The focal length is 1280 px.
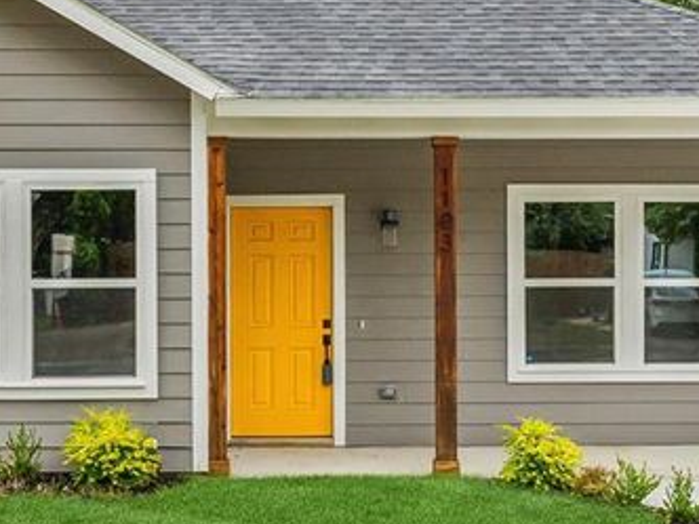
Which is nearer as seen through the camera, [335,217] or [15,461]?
[15,461]

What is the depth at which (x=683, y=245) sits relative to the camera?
10812 mm

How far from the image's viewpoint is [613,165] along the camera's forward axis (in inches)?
426

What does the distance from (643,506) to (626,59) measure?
13.0ft

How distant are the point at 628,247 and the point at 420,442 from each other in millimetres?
2435

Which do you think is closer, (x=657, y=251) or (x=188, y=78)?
(x=188, y=78)

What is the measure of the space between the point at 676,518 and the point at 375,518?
1744 mm

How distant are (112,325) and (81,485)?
1278 mm

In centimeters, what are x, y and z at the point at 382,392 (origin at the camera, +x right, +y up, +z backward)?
(28, -112, -1086)

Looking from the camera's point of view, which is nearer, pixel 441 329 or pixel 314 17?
pixel 441 329

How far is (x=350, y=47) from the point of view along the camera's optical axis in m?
10.4

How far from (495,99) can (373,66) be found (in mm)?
1157

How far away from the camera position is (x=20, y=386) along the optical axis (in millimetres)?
9307

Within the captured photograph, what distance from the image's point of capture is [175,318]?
939 cm

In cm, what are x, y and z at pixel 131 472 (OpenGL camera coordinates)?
(-147, -142, -862)

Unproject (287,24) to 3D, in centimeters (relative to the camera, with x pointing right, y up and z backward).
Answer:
(-52, 201, -1095)

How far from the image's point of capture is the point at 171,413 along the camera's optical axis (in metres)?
9.34

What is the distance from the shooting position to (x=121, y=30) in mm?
8981

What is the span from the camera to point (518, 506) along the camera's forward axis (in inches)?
302

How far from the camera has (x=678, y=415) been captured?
1073cm

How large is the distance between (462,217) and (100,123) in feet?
10.5
